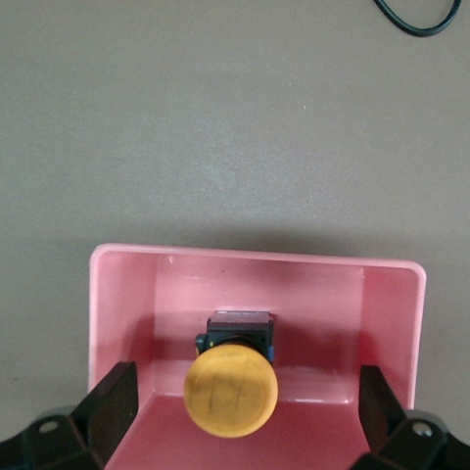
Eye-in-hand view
Which direction and how far sideways to align the fingertips with the pink bin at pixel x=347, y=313, in inches?
=> right by 2.2 inches
distance left right from fingers to the yellow button, in inches?
=> left by 0.3 inches
How far in front of the end effector tip, along its axis, is the pink bin, in inches?
=> 2.8 inches
